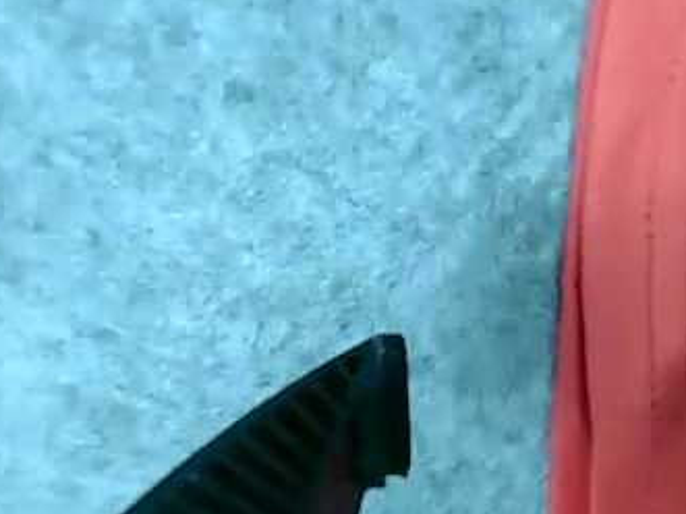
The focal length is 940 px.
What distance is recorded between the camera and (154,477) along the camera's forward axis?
160 millimetres

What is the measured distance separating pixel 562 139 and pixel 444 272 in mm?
27

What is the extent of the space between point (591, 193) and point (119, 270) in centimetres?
7.0

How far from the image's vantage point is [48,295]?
5.78 inches

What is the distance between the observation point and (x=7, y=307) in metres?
0.148

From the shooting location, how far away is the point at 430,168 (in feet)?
0.436

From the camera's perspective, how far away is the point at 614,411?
0.461ft

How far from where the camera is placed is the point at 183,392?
0.152 meters

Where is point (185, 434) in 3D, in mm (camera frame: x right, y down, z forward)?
(-25, 28, 156)

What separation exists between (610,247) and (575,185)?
1.0cm

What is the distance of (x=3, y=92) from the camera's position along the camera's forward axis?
0.439 ft

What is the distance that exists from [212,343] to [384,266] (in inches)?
1.16

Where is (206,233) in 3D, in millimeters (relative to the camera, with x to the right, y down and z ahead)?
(-20, -4, 140)

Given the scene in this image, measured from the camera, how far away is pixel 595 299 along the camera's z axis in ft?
0.442

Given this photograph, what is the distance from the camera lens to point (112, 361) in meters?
0.151

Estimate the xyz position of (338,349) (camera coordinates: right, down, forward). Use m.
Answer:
(-0.001, 0.014, 0.147)

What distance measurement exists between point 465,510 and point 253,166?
67 mm

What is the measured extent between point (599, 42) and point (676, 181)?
0.86 inches
